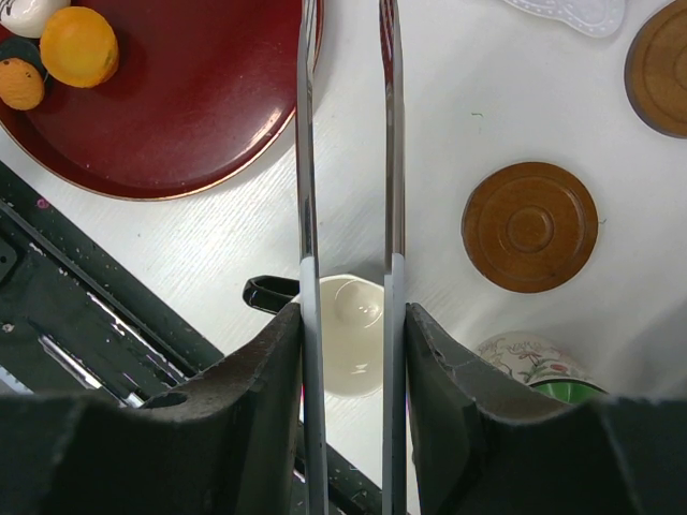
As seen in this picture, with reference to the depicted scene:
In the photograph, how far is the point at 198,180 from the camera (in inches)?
16.11

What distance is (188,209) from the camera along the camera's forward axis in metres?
0.418

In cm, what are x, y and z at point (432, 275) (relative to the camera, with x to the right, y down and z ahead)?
(7.8, 1.5, 40.3)

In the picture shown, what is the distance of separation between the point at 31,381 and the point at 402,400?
1.495ft

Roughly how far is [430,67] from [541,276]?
197 millimetres

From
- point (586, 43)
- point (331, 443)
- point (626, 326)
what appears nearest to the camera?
point (586, 43)

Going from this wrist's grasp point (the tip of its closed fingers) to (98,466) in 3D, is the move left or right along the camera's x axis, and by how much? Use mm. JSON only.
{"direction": "left", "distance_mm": 22}

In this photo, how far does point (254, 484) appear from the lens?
72mm

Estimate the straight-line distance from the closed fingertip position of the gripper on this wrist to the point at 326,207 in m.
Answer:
0.263

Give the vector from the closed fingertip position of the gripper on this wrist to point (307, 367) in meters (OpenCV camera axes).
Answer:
(-0.013, 0.013, -0.019)

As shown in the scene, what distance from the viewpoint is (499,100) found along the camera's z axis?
14.90 inches

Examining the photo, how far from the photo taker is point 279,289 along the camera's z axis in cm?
33.3

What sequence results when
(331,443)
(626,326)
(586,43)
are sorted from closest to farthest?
(586,43), (626,326), (331,443)

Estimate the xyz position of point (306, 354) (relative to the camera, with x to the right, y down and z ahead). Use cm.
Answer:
(-1.0, 2.7, 13.0)

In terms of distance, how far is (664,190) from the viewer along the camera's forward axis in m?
0.374

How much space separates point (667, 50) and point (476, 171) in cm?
17.2

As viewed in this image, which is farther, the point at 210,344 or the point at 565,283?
the point at 210,344

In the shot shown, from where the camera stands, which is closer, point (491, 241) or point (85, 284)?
point (491, 241)

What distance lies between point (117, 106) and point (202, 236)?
13.3cm

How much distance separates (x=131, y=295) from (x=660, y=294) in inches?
18.60

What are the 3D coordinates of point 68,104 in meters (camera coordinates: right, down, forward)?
(-0.241, -0.134, 0.413)

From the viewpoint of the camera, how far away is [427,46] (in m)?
0.379

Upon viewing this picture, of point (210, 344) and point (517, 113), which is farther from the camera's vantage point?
point (210, 344)

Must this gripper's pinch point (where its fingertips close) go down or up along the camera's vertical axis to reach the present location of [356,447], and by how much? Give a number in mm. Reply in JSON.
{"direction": "down", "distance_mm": 160}

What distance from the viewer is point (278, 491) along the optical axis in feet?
0.306

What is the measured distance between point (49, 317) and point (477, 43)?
1.484 ft

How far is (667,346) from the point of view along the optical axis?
0.389 metres
